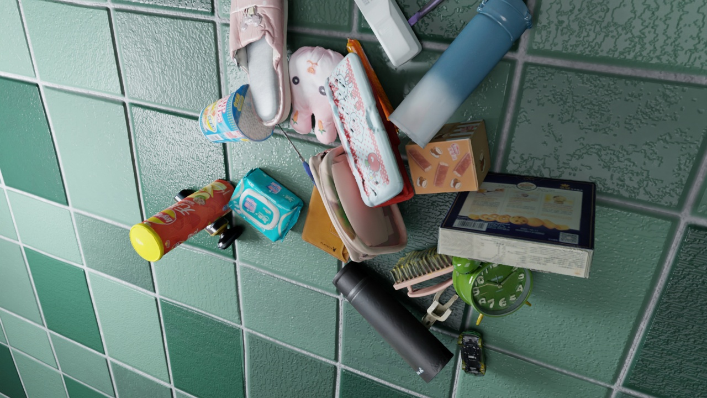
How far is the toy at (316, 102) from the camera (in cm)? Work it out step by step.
Edges: (329, 49), (321, 143)
Actual span across the line of sight: about 15.1 cm
Apparent span = sqrt((329 - 321)^2 + (143 - 49)^2) = 94 px
Focal length: about 510 px
Depth = focal length * actual span / apparent span = 510 * 15.1 / 94 = 81.9 cm
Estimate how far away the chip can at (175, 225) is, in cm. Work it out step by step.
Edges: (132, 246), (233, 189)
Actual span across the line of sight: about 21.4 cm
Apparent span = sqrt((233 - 132)^2 + (246 - 189)^2) = 116 px
Depth = focal length * actual span / apparent span = 510 * 21.4 / 116 = 94.1 cm
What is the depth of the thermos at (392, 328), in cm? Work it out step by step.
Edges: (344, 266), (441, 369)
Actual span across the line of sight: about 25.6 cm
Apparent span = sqrt((441 - 344)^2 + (369 - 266)^2) = 141 px
Depth = focal length * actual span / apparent span = 510 * 25.6 / 141 = 92.6 cm
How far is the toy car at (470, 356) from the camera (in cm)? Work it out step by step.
Edges: (469, 331), (475, 375)
Actual span across the line of sight: about 8.0 cm
Apparent span = sqrt((475 - 469)^2 + (375 - 331)^2) = 44 px
Depth = focal length * actual span / apparent span = 510 * 8.0 / 44 = 92.7 cm
